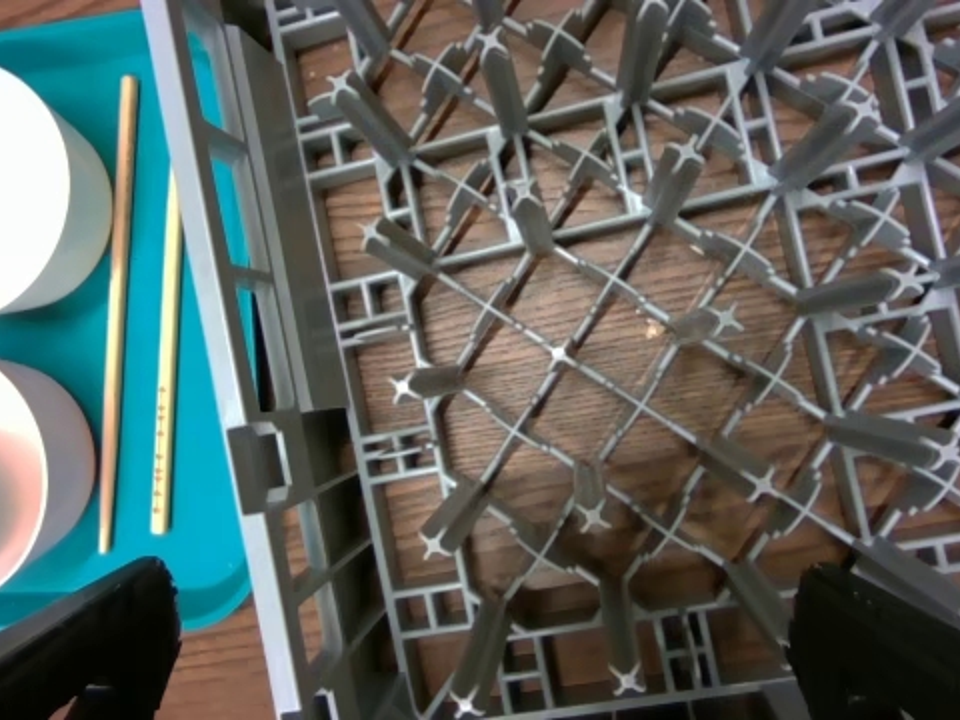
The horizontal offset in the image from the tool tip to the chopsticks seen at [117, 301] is eighteen centimetres to the left.
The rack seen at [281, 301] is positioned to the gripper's left.
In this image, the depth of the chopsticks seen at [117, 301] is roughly thirty-two centimetres.
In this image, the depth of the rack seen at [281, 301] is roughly twenty-five centimetres.
